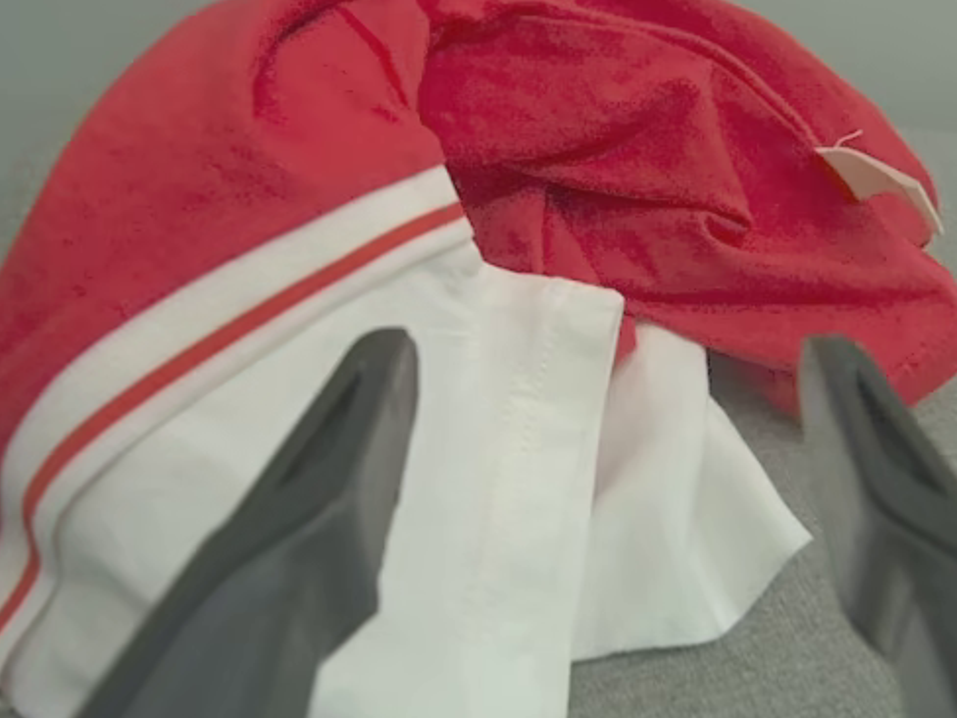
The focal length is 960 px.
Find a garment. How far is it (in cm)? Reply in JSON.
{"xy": [471, 142], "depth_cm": 22.8}
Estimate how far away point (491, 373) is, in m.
0.195
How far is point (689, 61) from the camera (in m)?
0.239
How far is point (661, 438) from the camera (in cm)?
21.7
